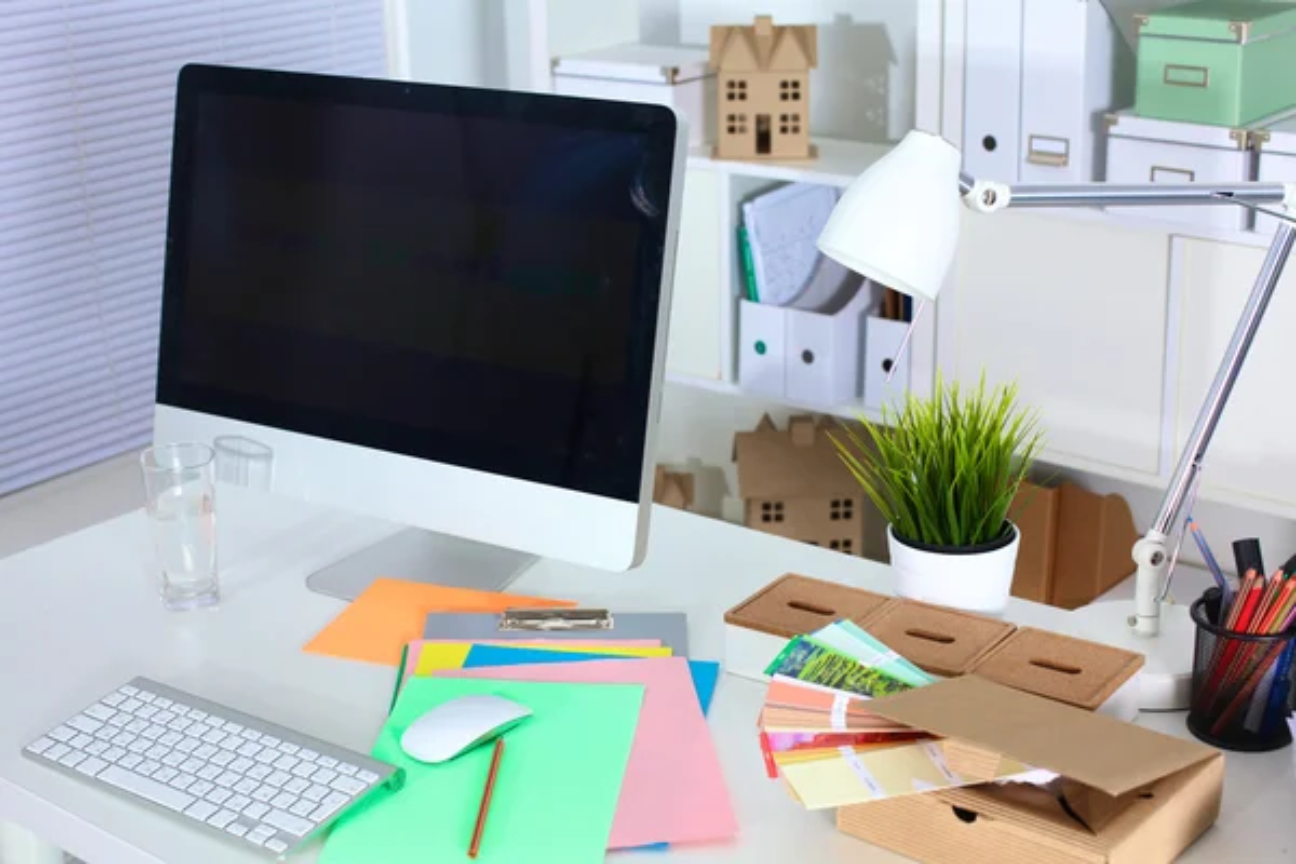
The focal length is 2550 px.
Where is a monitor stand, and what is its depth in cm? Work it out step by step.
Location: (422, 564)
Endpoints: (307, 577), (534, 558)
Size in the image = sqrt((534 - 307)^2 + (577 - 558)^2) = 228 px
Physical size ≈ 20.0 cm
Distance from the camera = focal length * physical size / size in the image = 2550 * 20.0 / 228 = 223.7 cm
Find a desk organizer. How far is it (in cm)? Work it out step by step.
Location: (936, 642)
Endpoints: (733, 608), (1135, 677)
Size in the image = sqrt((1135 - 733)^2 + (677 - 608)^2) = 408 px
Physical size ≈ 30.8 cm
Distance from the camera = focal length * physical size / size in the image = 2550 * 30.8 / 408 = 192.5 cm
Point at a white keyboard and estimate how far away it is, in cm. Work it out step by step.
Location: (210, 765)
Endpoints: (42, 735), (396, 787)
Size in the image = sqrt((396 - 42)^2 + (787 - 735)^2) = 358 px
Physical size ≈ 26.5 cm
Distance from the camera = focal length * physical size / size in the image = 2550 * 26.5 / 358 = 188.8 cm
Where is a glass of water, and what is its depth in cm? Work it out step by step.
Location: (182, 521)
Endpoints: (176, 446), (191, 608)
Size in the image = sqrt((191 - 176)^2 + (608 - 446)^2) = 163 px
Physical size ≈ 13.9 cm
Distance from the camera = focal length * physical size / size in the image = 2550 * 13.9 / 163 = 217.5 cm
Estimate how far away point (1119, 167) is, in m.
2.782
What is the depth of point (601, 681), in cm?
199.4
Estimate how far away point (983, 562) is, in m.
2.007
